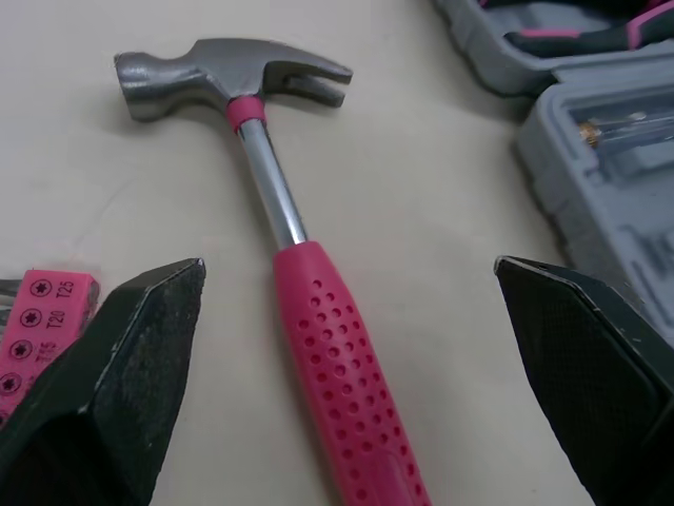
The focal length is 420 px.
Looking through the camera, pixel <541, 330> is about 79 mm away.
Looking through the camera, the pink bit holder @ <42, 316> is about 94 mm away.
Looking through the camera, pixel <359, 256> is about 124 mm away.
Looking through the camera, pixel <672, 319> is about 116 mm away.
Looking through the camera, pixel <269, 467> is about 99 mm away.
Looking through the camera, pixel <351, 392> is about 98 mm away.
